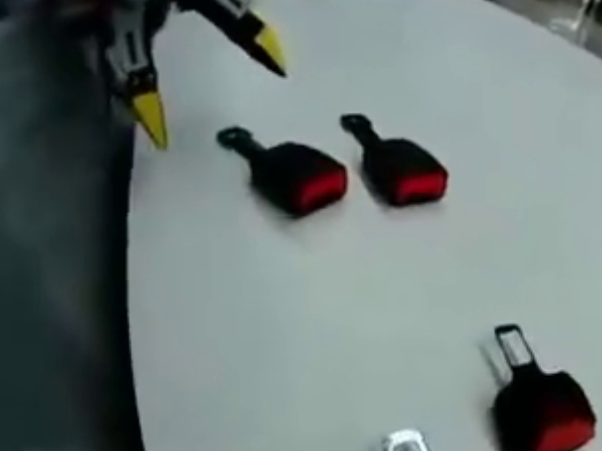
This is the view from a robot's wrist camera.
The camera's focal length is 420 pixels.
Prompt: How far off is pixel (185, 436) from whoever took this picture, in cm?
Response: Roughly 19.5 cm

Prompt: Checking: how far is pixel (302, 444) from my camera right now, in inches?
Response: Roughly 7.6 in

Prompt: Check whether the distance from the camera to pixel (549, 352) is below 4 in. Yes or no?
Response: No

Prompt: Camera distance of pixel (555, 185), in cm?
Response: Roughly 37.9 cm

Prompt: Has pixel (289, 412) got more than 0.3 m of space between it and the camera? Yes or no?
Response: No

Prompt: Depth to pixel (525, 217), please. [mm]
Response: Roughly 335 mm

